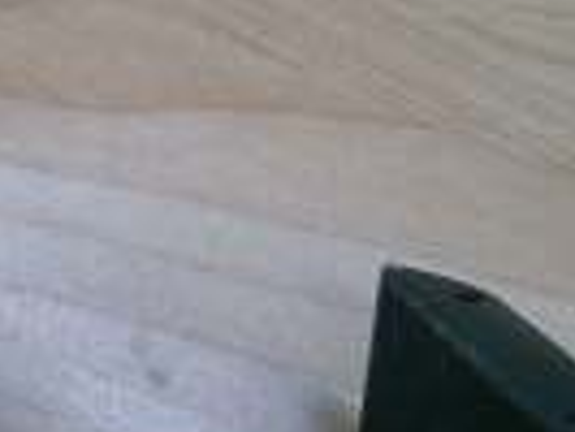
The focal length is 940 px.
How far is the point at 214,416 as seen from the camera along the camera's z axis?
111 millimetres

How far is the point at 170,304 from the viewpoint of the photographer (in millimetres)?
119

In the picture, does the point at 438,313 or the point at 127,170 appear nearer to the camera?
the point at 438,313

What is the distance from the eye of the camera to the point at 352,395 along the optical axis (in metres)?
0.116

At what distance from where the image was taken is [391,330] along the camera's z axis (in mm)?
94

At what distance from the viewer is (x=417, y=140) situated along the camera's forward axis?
0.141m

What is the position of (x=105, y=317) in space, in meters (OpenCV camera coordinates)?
(-0.023, 0.013, 0.116)

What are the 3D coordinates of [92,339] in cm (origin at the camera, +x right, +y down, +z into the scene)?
(-2.4, 1.5, 11.4)

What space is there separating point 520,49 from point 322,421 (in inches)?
2.80

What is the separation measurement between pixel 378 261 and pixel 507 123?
0.032 metres

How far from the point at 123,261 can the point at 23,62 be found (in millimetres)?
38

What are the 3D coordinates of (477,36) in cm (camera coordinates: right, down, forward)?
(2.7, -2.7, 15.6)

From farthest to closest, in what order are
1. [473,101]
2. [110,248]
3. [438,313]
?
[473,101]
[110,248]
[438,313]

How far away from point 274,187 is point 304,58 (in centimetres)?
2.5

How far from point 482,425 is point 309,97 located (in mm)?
73

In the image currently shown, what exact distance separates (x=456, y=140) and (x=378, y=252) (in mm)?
23

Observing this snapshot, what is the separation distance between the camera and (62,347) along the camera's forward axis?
11.2 centimetres

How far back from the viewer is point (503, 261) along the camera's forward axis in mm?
132

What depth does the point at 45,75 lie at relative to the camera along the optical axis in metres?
0.138

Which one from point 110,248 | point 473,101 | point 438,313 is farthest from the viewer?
point 473,101

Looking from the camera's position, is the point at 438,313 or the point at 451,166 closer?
the point at 438,313

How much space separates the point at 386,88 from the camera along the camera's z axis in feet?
0.481

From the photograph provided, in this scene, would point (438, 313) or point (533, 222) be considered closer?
point (438, 313)
